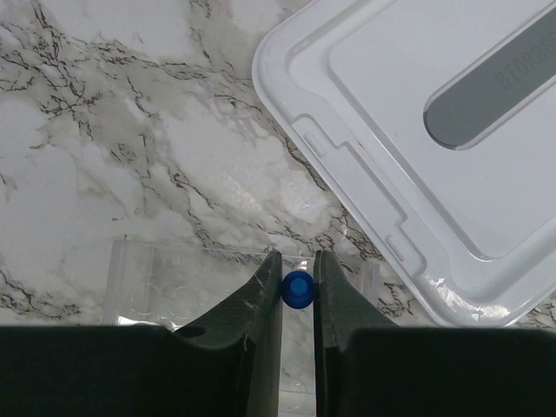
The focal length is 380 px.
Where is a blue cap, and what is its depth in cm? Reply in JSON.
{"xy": [298, 280], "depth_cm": 12.3}
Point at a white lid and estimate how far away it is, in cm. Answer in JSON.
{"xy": [482, 115], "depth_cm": 21.1}
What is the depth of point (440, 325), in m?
0.21
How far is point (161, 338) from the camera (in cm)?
3.5
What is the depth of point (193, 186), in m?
0.22
